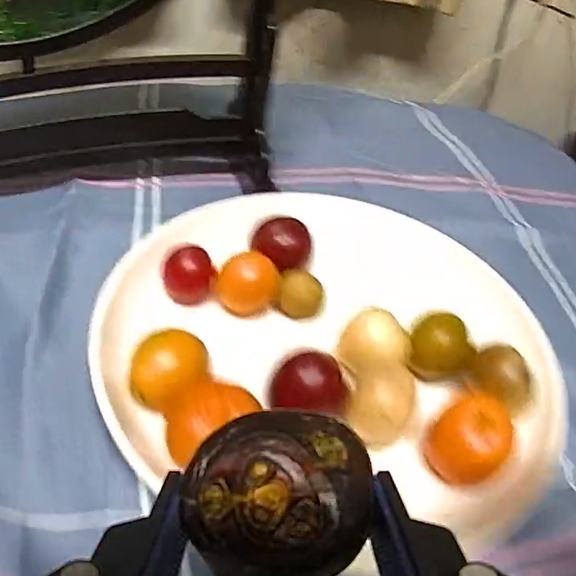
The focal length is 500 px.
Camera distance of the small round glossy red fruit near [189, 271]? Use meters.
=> I'd estimate 0.270 meters.
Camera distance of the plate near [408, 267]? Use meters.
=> I'd estimate 0.321 meters.
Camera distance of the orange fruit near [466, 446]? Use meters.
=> I'd estimate 0.208 meters.
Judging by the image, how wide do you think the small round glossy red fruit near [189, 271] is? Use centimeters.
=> Something like 3.0 centimeters.
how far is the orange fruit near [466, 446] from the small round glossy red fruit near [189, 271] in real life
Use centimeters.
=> About 17.2 centimeters.
